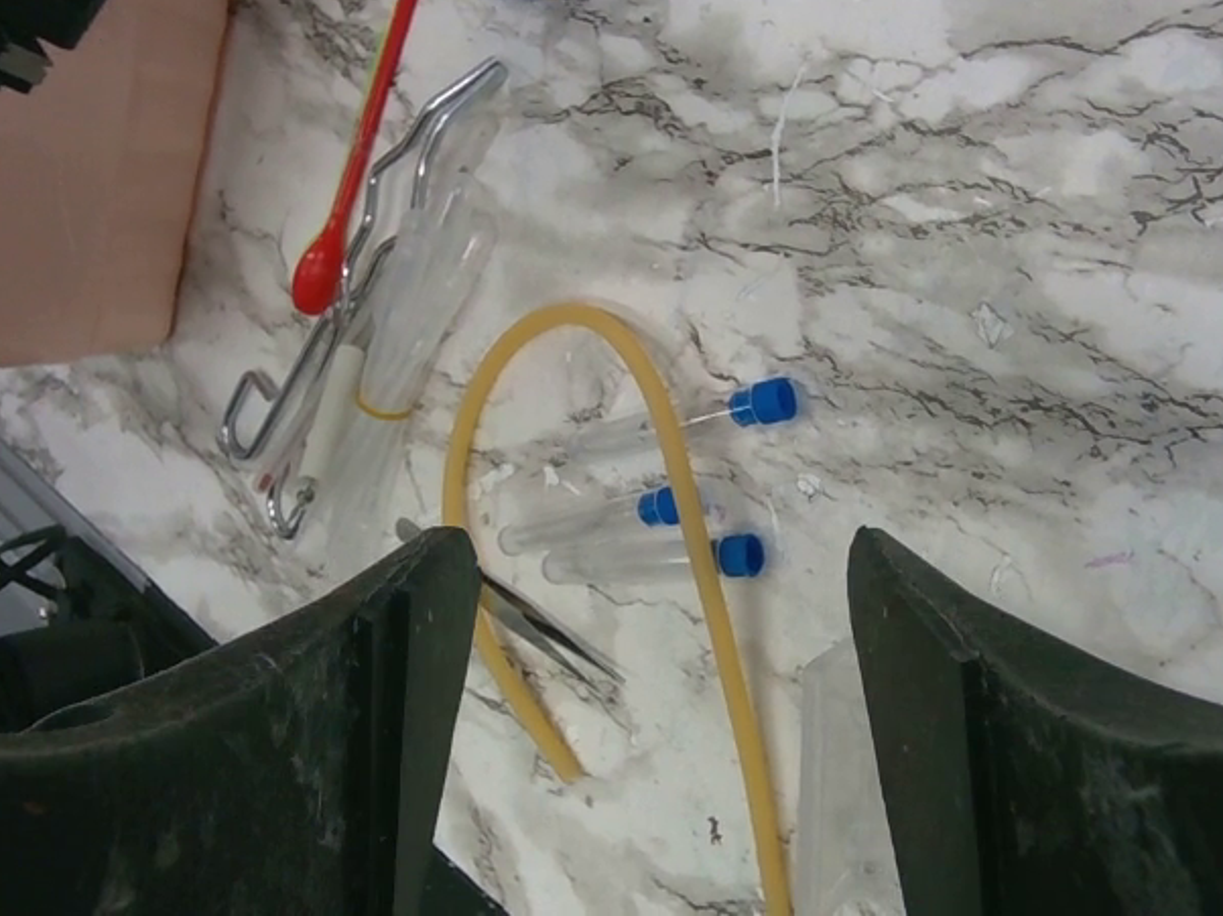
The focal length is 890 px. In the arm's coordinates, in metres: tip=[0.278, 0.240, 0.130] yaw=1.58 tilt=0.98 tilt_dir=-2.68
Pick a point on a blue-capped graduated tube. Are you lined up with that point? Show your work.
Blue-capped graduated tube: at (764, 403)
Spot straight below the gripper: (899, 490)
Error right in the picture ≈ -0.035 m
Error up in the picture ≈ 0.024 m
Picture right, in the arm's axes = (cos(yaw), sin(yaw)) = (cos(1.58), sin(1.58)) = (-0.009, 1.000)
Picture up, in the arm's axes = (-sin(yaw), cos(yaw)) = (-1.000, -0.009)
Move = error right * picture right + error up * picture up = -0.035 * (-0.009, 1.000) + 0.024 * (-1.000, -0.009) = (-0.024, -0.035) m
Goal = tip + move = (0.278, 0.240) + (-0.024, -0.035) = (0.254, 0.205) m
Distance to move = sqrt((-0.024)^2 + (-0.035)^2) = 0.042 m
Lined up (within 0.02 m)? 0.042 >= 0.02, so no
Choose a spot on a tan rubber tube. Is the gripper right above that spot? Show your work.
Tan rubber tube: at (567, 315)
Spot straight below the gripper: (899, 490)
Error right in the picture ≈ -0.111 m
Error up in the picture ≈ 0.055 m
Picture right, in the arm's axes = (cos(yaw), sin(yaw)) = (cos(1.58), sin(1.58)) = (-0.009, 1.000)
Picture up, in the arm's axes = (-sin(yaw), cos(yaw)) = (-1.000, -0.009)
Move = error right * picture right + error up * picture up = -0.111 * (-0.009, 1.000) + 0.055 * (-1.000, -0.009) = (-0.054, -0.111) m
Goal = tip + move = (0.278, 0.240) + (-0.054, -0.111) = (0.224, 0.129) m
Distance to move = sqrt((-0.054)^2 + (-0.111)^2) = 0.123 m
Lined up (within 0.02 m)? 0.123 >= 0.02, so no
